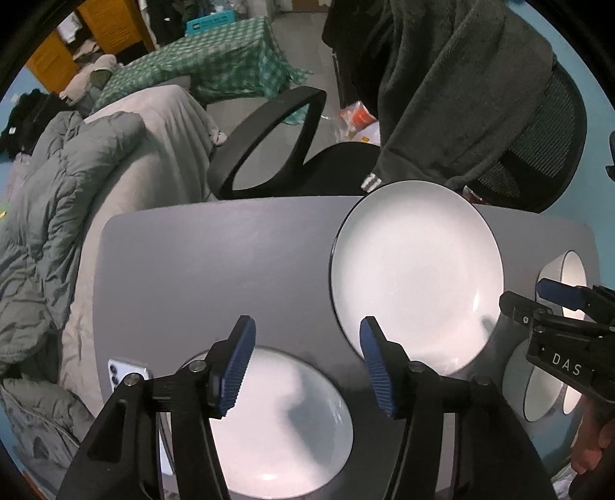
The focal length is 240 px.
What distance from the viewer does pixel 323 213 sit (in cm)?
22.4

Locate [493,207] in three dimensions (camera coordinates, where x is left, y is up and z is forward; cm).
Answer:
(-23.6, 6.6, 22.5)

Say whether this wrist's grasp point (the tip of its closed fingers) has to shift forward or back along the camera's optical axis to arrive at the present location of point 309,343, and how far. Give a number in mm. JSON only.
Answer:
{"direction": "forward", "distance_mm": 70}

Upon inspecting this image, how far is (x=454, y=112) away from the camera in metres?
0.29

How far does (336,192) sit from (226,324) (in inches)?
13.45

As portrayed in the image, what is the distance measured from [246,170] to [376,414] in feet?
3.36

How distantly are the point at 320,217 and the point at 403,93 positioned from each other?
0.31 meters

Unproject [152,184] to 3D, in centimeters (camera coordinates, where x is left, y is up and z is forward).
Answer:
(47.6, 23.1, 58.8)

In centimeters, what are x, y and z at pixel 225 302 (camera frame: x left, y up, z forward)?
(7.6, -4.0, 20.8)

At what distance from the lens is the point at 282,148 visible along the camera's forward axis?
100.5 cm

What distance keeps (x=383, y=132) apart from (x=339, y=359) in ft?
1.40

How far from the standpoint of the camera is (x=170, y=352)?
19.8 cm

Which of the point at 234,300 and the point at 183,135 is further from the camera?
the point at 183,135

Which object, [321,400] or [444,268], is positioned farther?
[444,268]

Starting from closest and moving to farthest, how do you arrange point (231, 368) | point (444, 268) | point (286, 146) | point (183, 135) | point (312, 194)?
point (231, 368) → point (444, 268) → point (312, 194) → point (183, 135) → point (286, 146)

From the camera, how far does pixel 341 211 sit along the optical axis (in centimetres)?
22.4

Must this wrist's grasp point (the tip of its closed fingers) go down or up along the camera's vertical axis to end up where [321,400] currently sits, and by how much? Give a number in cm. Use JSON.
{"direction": "down", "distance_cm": 7.7}

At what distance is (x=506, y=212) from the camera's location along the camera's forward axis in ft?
0.73

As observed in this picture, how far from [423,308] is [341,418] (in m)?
0.12

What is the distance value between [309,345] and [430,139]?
0.41 m

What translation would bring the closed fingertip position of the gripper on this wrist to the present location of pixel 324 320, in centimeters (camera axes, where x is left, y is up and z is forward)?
(-1.6, -1.9, 7.4)

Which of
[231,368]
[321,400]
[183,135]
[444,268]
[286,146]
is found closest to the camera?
[231,368]

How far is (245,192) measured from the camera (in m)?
0.38

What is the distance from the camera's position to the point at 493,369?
7.36 inches

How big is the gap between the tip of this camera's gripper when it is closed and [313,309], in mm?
77

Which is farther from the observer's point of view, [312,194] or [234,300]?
[312,194]

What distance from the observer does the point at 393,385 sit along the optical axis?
69 mm
